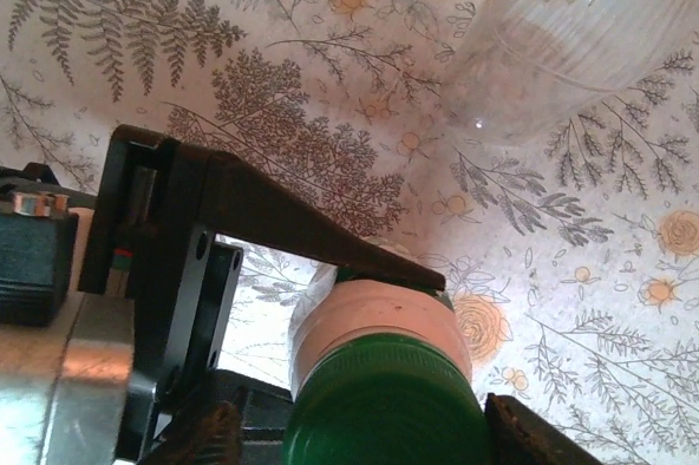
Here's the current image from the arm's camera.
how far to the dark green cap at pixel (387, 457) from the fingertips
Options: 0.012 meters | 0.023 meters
0.012 meters
